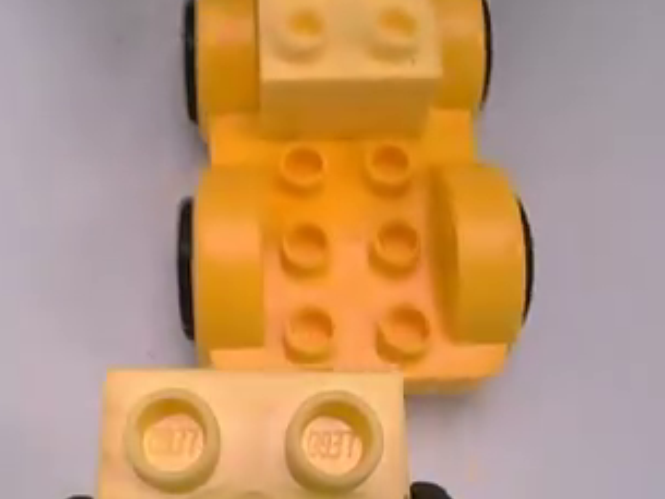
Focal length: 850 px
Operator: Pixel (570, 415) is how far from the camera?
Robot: Roughly 6.4 inches
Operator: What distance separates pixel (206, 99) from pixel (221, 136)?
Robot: Roughly 0.3 inches
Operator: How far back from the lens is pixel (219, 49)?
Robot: Roughly 6.1 inches
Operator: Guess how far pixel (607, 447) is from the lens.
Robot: Roughly 6.3 inches
